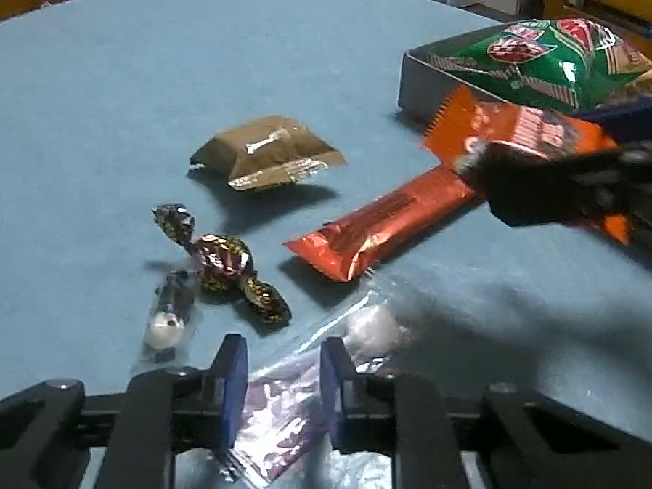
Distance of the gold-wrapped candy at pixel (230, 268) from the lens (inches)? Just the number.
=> 8.4
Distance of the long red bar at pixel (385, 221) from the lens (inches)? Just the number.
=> 9.2
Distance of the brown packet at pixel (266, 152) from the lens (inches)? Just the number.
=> 10.0
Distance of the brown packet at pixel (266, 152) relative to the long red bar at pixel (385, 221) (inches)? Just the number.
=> 2.6
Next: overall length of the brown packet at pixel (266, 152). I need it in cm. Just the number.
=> 6.4
